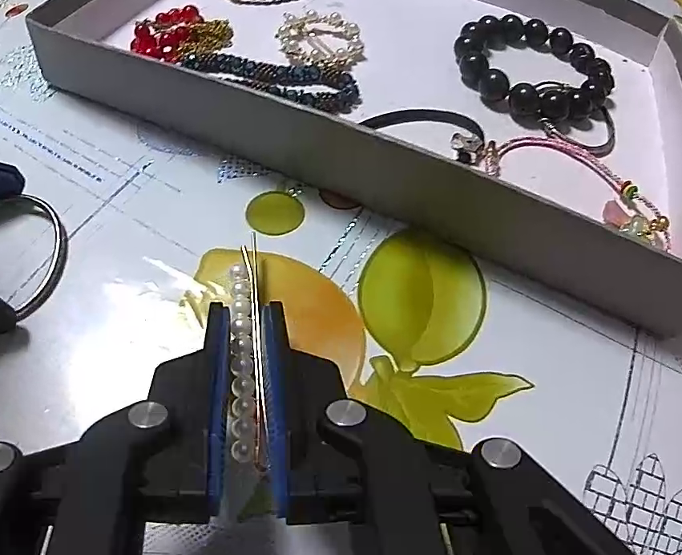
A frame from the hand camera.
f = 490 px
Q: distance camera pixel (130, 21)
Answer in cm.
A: 22.2 centimeters
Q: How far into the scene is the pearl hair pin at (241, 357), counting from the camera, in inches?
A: 4.7 inches
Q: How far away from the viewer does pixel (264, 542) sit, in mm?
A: 110 millimeters
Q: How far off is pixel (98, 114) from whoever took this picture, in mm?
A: 184 millimeters
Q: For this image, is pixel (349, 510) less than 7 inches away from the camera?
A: Yes
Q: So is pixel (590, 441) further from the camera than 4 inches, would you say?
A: Yes
